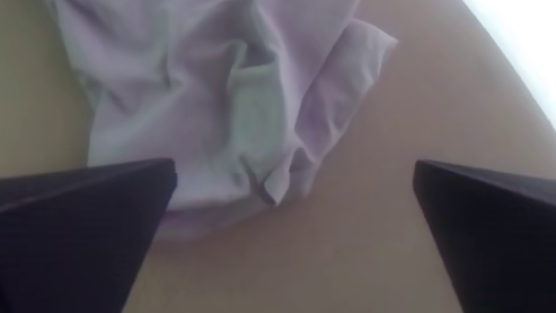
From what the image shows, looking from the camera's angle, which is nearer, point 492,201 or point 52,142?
point 492,201

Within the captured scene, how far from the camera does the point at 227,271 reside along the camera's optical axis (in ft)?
1.00

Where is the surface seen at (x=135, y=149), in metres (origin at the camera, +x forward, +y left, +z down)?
(0.281, 0.107, -0.002)

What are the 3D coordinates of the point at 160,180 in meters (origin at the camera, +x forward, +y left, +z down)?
(0.101, 0.031, 0.007)

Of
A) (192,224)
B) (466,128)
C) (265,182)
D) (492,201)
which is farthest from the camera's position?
(466,128)

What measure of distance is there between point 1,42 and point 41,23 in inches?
1.79

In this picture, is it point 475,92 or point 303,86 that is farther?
point 475,92

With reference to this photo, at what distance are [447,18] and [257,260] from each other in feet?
1.00

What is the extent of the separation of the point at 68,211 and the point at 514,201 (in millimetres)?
81

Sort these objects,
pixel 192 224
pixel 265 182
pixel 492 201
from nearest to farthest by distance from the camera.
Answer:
pixel 492 201 → pixel 265 182 → pixel 192 224

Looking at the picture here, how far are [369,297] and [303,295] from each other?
59 mm

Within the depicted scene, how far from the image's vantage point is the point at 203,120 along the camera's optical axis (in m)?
0.29

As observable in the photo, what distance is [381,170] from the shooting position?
33.4 centimetres

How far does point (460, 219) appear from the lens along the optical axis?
0.08 metres

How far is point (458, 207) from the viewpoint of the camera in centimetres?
8.3

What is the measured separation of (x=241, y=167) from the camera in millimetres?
260

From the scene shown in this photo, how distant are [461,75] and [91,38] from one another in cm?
35.6

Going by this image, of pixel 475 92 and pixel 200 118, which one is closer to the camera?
pixel 200 118

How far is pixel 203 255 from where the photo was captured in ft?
0.99

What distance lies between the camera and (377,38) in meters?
0.28

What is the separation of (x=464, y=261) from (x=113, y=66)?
0.972 feet

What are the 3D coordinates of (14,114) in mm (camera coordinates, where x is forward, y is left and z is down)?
(281, 230, -23)

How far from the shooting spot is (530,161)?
367 mm
